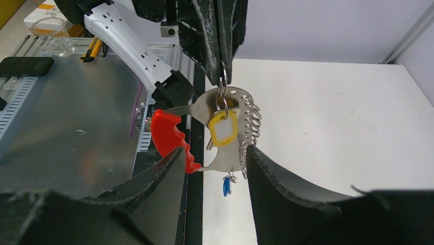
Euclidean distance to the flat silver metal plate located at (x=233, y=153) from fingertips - 1.1in.
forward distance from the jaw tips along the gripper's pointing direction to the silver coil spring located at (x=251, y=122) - 0.9in.
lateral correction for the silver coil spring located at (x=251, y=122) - Right.
